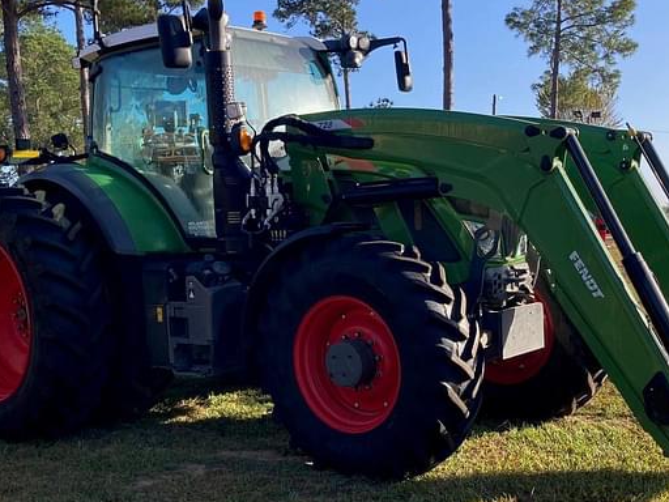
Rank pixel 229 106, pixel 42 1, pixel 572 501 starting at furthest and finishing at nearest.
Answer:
pixel 42 1 > pixel 229 106 > pixel 572 501

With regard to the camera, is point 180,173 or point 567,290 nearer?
point 567,290

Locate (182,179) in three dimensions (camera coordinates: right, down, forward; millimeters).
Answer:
(-969, -453, 5154)

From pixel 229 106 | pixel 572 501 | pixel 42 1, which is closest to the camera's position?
pixel 572 501

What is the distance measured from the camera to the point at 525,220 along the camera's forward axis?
3792 mm

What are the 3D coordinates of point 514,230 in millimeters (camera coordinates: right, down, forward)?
(971, -109, 4382)

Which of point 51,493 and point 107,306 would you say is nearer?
point 51,493

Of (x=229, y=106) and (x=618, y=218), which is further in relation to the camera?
(x=229, y=106)

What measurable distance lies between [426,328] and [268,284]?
1.01 m

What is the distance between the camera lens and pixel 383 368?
3934 millimetres

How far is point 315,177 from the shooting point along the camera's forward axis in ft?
15.2

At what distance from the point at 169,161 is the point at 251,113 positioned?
613mm

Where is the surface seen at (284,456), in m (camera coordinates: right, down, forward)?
(-0.28, 1.14, 4.45)

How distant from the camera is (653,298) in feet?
11.4

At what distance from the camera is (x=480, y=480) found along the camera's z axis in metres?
3.92

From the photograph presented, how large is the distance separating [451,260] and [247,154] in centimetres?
137

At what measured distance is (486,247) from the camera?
429 centimetres

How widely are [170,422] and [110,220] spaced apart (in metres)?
1.39

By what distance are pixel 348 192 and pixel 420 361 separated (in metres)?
1.19

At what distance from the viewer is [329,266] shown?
3937 millimetres

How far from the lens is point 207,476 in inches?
164

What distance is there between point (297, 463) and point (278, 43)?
9.37 ft

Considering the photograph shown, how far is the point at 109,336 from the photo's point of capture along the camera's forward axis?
482 centimetres
